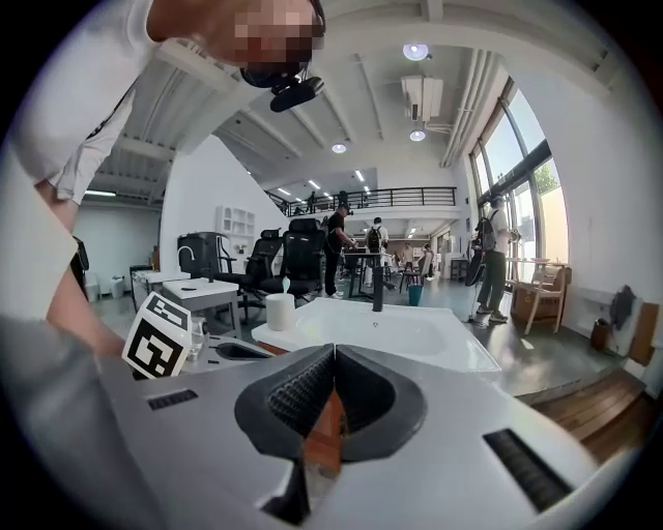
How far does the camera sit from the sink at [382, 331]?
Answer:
0.54 m
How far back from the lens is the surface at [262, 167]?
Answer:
7.35 m
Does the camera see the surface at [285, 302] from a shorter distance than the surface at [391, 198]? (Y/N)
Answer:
Y
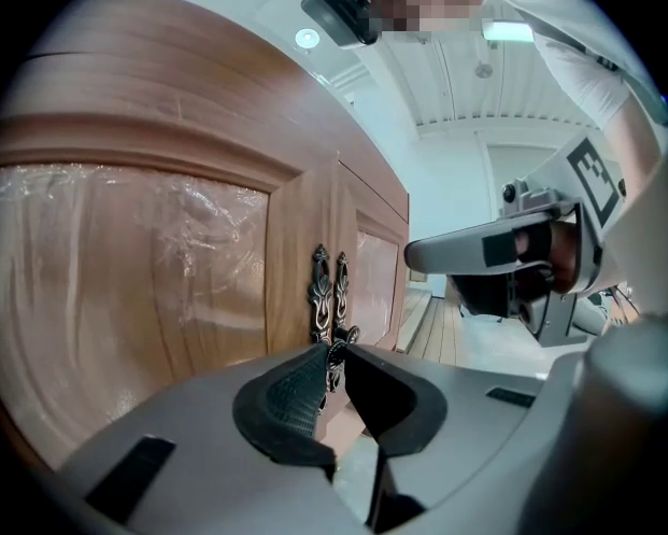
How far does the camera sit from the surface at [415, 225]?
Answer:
2.50 m
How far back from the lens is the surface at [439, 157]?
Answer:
2.15 m
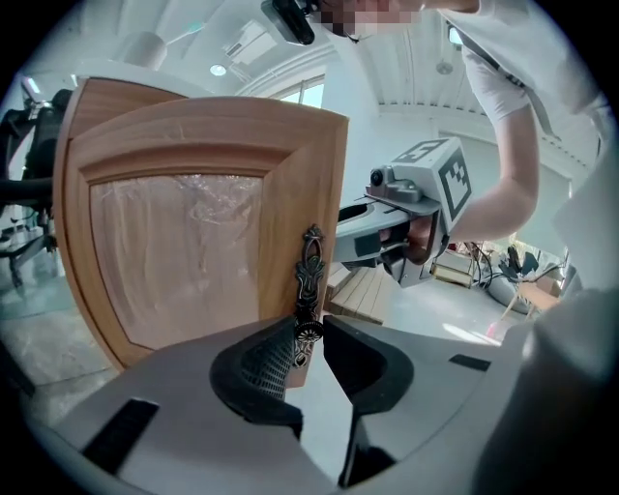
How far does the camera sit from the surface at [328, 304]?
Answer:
0.95 m
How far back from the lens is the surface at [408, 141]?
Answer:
2.07 m
